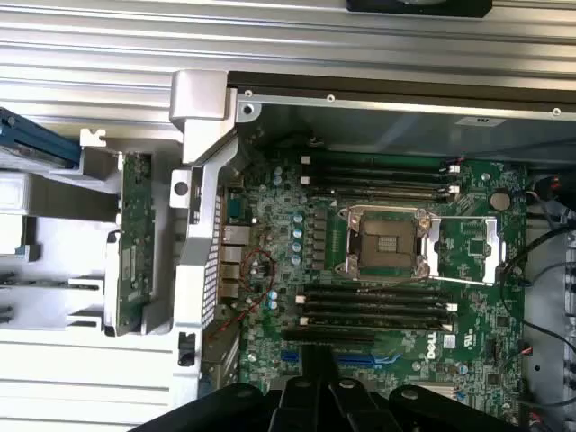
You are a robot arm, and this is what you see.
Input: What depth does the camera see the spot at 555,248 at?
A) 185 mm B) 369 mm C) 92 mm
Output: B
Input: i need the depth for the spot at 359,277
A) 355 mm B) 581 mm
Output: A
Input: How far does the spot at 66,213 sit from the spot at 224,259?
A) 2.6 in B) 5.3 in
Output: B
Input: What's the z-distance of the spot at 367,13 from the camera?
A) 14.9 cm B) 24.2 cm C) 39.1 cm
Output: C
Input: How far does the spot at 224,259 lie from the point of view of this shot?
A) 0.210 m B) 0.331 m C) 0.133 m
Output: B
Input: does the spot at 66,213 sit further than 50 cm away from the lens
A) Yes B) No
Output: B
